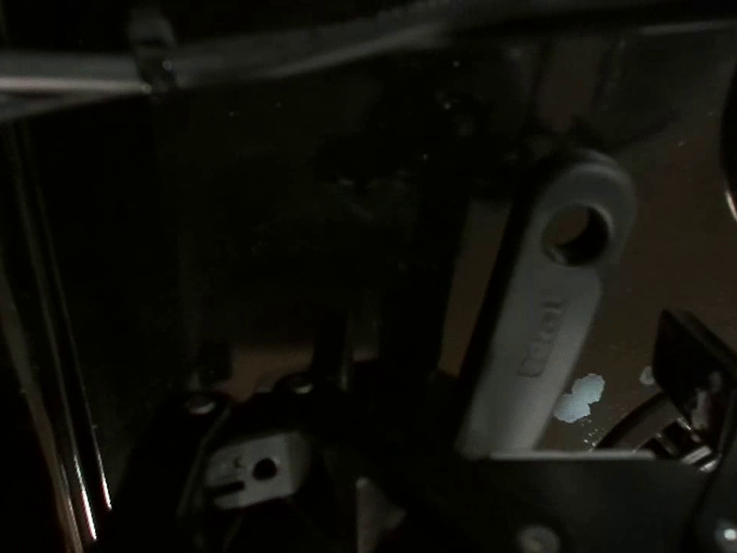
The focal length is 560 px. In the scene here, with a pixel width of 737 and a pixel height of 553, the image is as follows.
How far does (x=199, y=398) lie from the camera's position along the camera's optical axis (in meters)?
0.110

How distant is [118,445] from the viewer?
30.5cm

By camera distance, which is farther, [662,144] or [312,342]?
[312,342]

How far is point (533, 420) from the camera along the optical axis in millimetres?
168

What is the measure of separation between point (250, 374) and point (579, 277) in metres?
0.189

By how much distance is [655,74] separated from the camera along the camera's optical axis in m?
0.229

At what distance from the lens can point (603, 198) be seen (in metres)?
0.137

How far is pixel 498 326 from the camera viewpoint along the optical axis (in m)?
0.153

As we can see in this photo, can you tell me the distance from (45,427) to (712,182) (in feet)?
1.101

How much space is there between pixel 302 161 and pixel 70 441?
0.618 feet

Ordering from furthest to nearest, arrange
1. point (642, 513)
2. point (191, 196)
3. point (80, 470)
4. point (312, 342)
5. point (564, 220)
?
point (80, 470)
point (312, 342)
point (191, 196)
point (564, 220)
point (642, 513)

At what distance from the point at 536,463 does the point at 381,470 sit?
0.092 ft

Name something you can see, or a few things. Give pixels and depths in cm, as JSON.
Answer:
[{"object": "grey handle", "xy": [543, 331], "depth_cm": 15.3}]

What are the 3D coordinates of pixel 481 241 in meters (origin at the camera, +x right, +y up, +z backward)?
(0.053, 0.016, -0.258)

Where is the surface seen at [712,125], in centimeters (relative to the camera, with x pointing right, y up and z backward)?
(14.9, 6.5, -23.6)

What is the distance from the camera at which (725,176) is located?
0.801 feet

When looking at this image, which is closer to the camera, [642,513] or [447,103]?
[642,513]

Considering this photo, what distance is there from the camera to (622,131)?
23.8 cm
